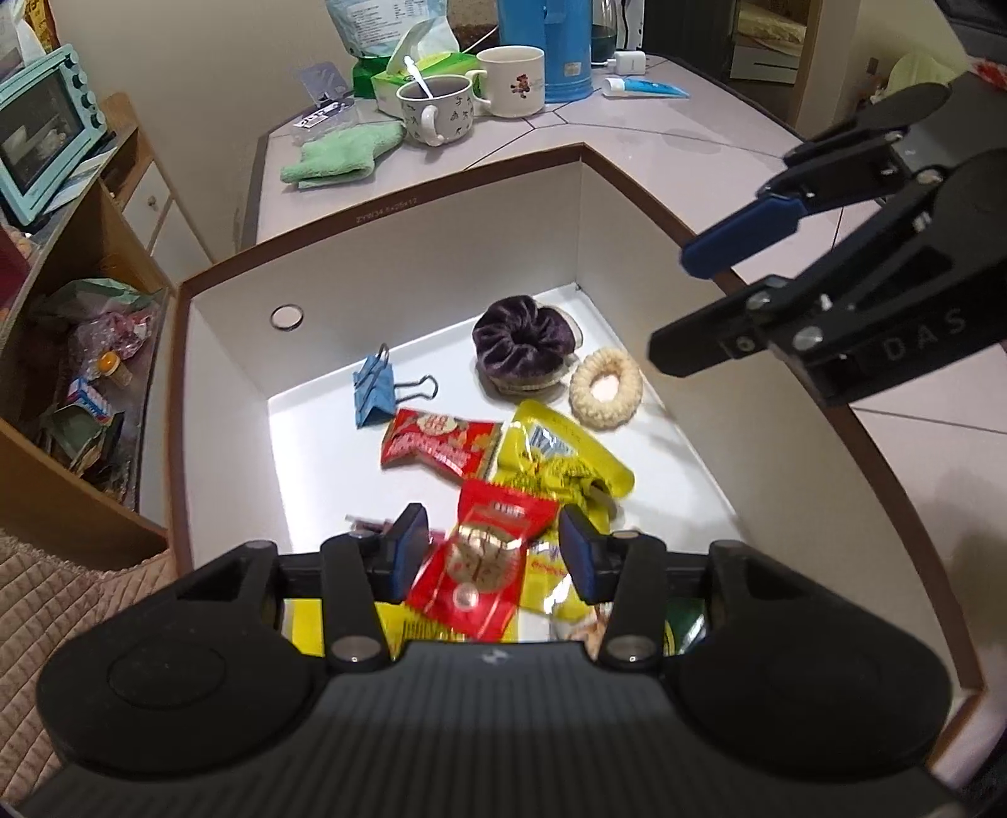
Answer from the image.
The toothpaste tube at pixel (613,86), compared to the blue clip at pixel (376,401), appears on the right side in the image.
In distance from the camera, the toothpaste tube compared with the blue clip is farther.
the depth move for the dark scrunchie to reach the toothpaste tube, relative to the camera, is farther
